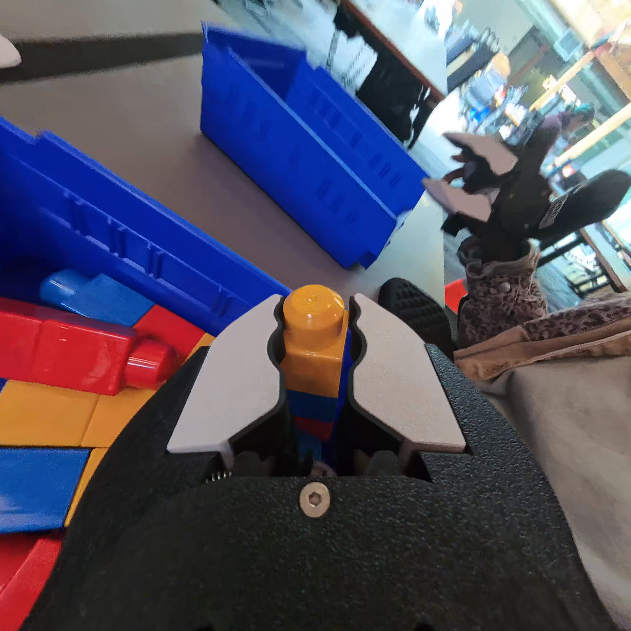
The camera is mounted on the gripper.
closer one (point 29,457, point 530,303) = Point 29,457
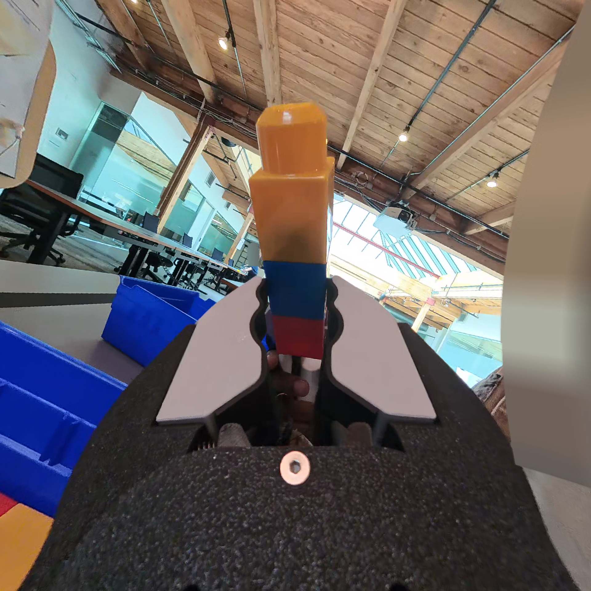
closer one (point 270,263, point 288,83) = Point 270,263
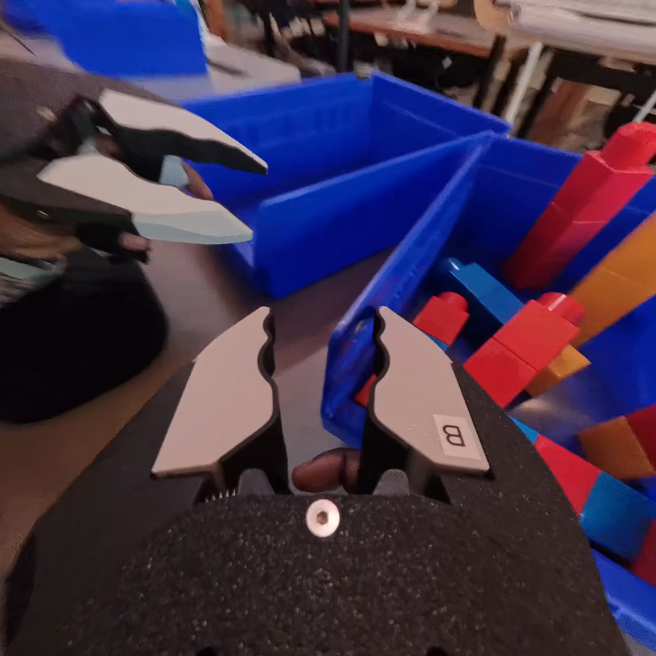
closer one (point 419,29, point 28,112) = Point 28,112
